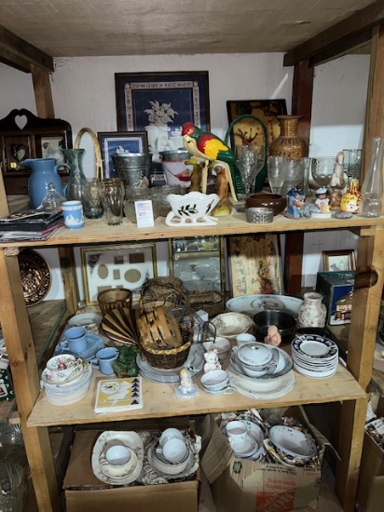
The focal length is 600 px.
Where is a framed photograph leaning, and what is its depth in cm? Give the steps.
Position in the image: (162, 105)
Endpoints: (116, 106), (209, 103)
Span in pixels = √((209 - 116)² + (106 - 103)²) = 93 px
Physical span ≈ 41.0 cm
Distance = focal length × physical span / span in pixels = 600 × 41.0 / 93 = 264.5 cm
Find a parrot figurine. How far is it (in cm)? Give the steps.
Position in the image: (209, 152)
Endpoints: (185, 123), (236, 200)
Span in pixels = √((236 - 185)² + (200 - 123)²) = 92 px
Physical span ≈ 33.6 cm
Distance = focal length × physical span / span in pixels = 600 × 33.6 / 92 = 219.1 cm
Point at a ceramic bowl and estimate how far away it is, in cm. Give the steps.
Position in the image: (191, 207)
Endpoints: (167, 215), (218, 201)
Span in pixels = √((218 - 167)² + (215 - 201)²) = 53 px
Physical span ≈ 18.8 cm
Distance = focal length × physical span / span in pixels = 600 × 18.8 / 53 = 212.8 cm
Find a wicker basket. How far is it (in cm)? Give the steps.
Position in the image: (166, 329)
Endpoints: (165, 369), (169, 289)
Span in pixels = √((169 - 165)² + (369 - 289)²) = 80 px
Physical span ≈ 32.5 cm
Distance = focal length × physical span / span in pixels = 600 × 32.5 / 80 = 243.8 cm
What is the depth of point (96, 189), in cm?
222.8
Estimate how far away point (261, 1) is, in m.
1.985
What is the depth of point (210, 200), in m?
2.129
